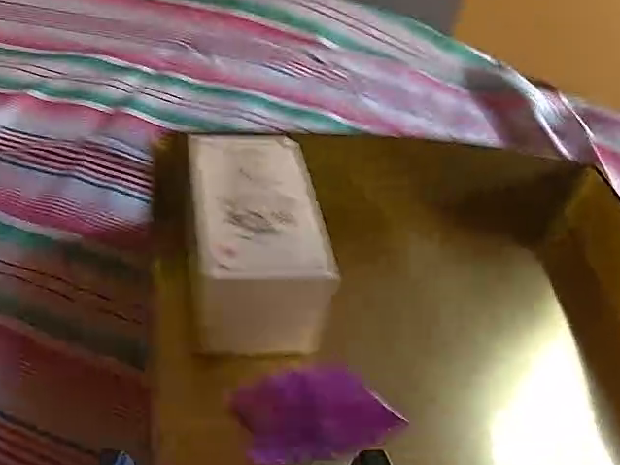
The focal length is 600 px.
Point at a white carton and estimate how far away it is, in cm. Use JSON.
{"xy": [266, 272], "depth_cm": 23.2}
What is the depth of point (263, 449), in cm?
19.8
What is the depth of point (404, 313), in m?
0.30
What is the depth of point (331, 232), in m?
0.33
